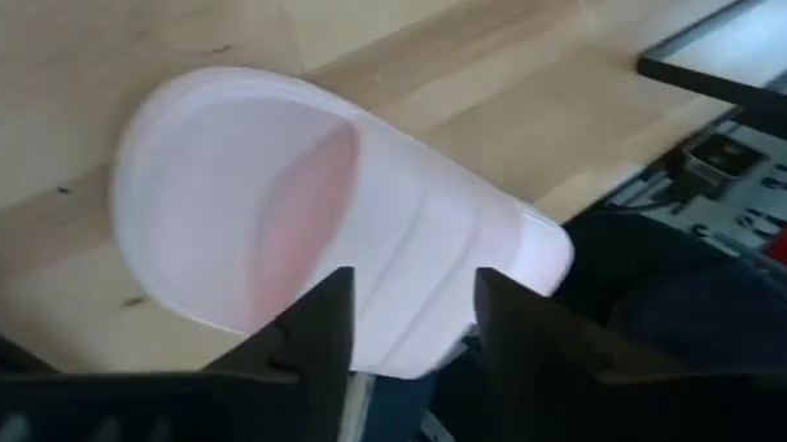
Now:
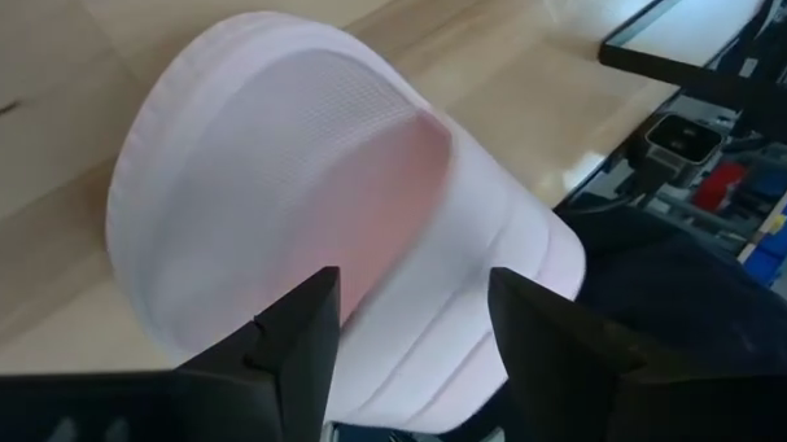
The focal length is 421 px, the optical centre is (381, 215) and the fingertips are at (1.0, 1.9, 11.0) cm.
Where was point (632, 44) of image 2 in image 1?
[672, 59]
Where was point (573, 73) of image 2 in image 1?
[610, 82]
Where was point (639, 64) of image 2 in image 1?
[680, 78]
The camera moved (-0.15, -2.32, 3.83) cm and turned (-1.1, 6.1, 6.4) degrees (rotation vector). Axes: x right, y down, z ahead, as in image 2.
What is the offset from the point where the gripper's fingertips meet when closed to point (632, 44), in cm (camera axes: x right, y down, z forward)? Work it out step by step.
In image 1: (672, 59)
Lens distortion: small
Without the rotation = (672, 59) rotated by (1.1, -6.1, -6.4) degrees = (594, 32)
Disparity in x = 594 - 632 = -38 px
Pixels from centre = 594 - 381 = 213 px
Depth = (focal length * move right - pixels from centre * move ahead) / disparity = (421 * (-0.15) - 213 * 3.83) / (-38) = (-63.15 - 815.79) / (-38) = -878.94 / (-38) = 23.1 cm
Right of the camera ≈ 13.9 cm
Down from the camera ≈ -9.5 cm
From the fingertips = (right, down, depth) - fingertips = (13.9, -9.5, 23.1) - (1.0, 1.9, 11.0) = (12.9, -11.4, 12.1) cm
If I closed now, would that point be between the fingertips? no
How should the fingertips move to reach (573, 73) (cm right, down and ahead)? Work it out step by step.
In image 1: (610, 82)
Lens distortion: small
Without the rotation = (610, 82) rotated by (1.1, -6.1, -6.4) degrees = (541, 58)
Disparity in x = 541 - 573 = -32 px
Pixels from centre = 541 - 381 = 160 px
Depth = (focal length * move right - pixels from centre * move ahead) / disparity = (421 * (-0.15) - 160 * 3.83) / (-32) = (-63.15 - 612.8) / (-32) = -675.95 / (-32) = 21.1 cm
Right of the camera = (x - centre x) * depth / focal length = (573 - 381) * 21.1 / 421 = 9.6 cm
Down from the camera = (y - centre y) * depth / focal length = (73 - 215) * 21.1 / 421 = -7.1 cm
From the fingertips = (right, down, depth) - fingertips = (9.6, -7.1, 21.1) - (1.0, 1.9, 11.0) = (8.6, -9.0, 10.1) cm
If I closed now, would that point be between the fingertips? no
